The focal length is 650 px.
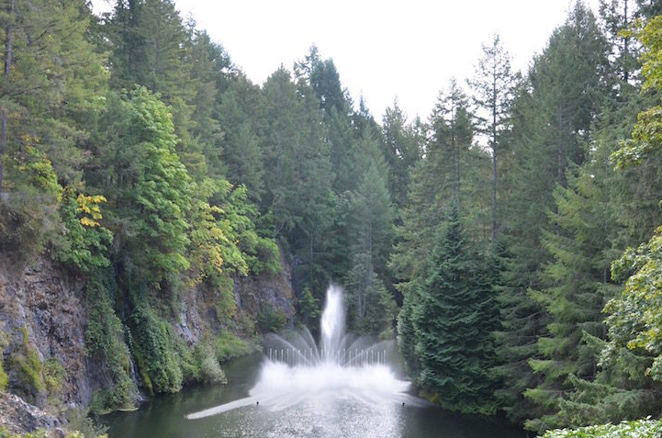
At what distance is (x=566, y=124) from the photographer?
29683 millimetres

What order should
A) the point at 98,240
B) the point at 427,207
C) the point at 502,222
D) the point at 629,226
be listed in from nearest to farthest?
the point at 629,226, the point at 98,240, the point at 502,222, the point at 427,207

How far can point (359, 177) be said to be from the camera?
5393cm

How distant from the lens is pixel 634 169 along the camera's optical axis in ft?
50.6

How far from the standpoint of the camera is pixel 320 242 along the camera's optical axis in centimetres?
4934

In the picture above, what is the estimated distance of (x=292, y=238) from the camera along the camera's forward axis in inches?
1963

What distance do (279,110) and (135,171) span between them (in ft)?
84.0

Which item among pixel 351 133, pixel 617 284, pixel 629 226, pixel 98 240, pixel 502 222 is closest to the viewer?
pixel 629 226

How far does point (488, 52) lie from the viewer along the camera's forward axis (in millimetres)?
30035

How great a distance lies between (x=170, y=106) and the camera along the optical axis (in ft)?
106

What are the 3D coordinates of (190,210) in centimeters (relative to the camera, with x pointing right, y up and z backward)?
(-703, 40, -3262)

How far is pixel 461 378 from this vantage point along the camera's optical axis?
2563cm

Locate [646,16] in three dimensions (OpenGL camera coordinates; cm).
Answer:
(1080, 690, -2246)

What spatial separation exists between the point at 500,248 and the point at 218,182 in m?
17.6

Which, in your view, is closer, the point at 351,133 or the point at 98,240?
the point at 98,240

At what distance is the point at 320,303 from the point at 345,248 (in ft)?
15.4

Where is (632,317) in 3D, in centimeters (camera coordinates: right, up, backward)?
(478, -156, -1025)

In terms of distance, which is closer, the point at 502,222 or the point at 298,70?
the point at 502,222

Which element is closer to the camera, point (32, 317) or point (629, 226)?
point (629, 226)

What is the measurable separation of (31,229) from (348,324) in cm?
2813

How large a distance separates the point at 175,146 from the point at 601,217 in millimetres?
21674

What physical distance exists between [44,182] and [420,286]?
51.3ft

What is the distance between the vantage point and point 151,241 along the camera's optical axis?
28231mm
